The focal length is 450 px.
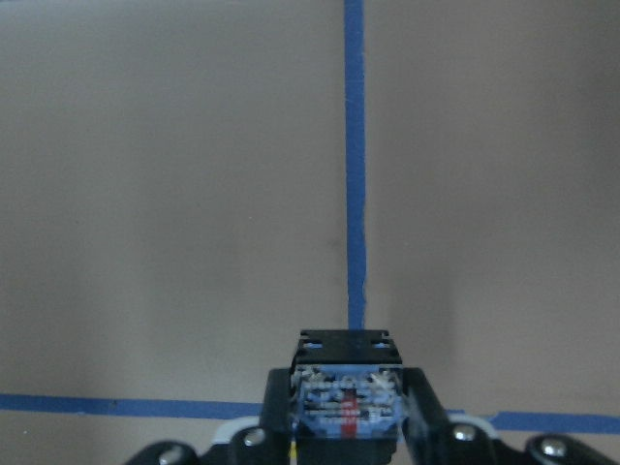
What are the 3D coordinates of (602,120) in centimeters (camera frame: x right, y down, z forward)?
(13.9, -5.4, 21.5)

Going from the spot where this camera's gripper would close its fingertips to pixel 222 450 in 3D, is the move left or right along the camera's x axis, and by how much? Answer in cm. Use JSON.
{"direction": "left", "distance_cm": 3.5}

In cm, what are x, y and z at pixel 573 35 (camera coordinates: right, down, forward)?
(12.6, -9.5, 21.5)

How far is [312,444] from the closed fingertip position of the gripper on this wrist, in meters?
0.027

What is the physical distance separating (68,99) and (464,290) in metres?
0.237

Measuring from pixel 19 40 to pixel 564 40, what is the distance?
0.289 m

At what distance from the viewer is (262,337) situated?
0.241m

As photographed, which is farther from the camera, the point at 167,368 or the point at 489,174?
the point at 167,368

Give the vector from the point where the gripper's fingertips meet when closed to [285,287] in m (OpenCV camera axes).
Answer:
(-0.026, -0.030, 0.078)

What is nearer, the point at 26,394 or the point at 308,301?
the point at 308,301

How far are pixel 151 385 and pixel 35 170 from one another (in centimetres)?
13.8

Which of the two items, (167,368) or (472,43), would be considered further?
(167,368)

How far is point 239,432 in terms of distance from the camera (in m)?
0.114

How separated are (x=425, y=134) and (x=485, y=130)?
2.9cm

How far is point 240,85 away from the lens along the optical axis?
237 mm

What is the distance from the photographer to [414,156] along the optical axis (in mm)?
227

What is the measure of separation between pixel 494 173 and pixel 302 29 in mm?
122

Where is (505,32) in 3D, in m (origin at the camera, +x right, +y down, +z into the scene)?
(0.094, -0.098, 0.219)

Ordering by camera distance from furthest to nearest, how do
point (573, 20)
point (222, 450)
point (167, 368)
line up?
point (167, 368)
point (573, 20)
point (222, 450)

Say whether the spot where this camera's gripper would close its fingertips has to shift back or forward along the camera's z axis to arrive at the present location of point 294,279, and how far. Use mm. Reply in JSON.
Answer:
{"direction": "forward", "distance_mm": 77}

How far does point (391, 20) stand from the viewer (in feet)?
0.739

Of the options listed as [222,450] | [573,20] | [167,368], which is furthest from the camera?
[167,368]

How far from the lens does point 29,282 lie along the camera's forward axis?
0.847 feet

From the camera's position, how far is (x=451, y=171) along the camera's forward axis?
0.738 feet

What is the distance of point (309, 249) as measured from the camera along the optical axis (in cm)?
23.6

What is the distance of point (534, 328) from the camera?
0.732ft

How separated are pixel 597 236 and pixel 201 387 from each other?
217 mm
